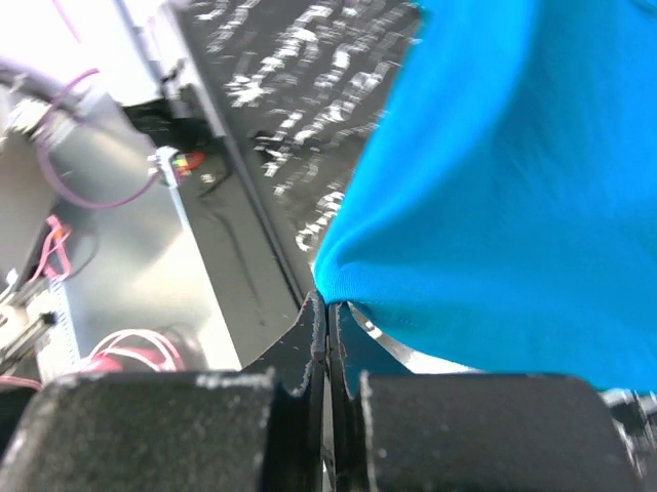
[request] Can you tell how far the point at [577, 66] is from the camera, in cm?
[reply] Close to 39.6 centimeters.
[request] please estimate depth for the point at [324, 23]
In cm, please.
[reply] It's about 57.4 centimeters away.
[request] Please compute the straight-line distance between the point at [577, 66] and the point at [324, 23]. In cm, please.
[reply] Around 34.2 centimeters.
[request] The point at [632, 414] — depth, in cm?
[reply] About 36.4 centimeters from the camera.
